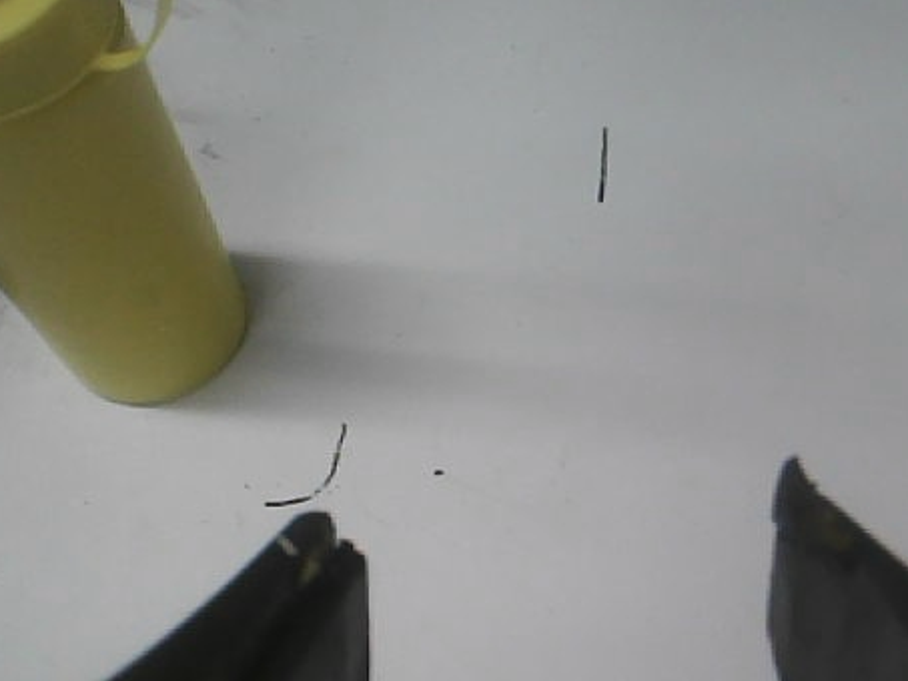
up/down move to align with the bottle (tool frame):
up: 2cm
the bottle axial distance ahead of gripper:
13cm
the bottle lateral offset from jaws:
left: 12cm
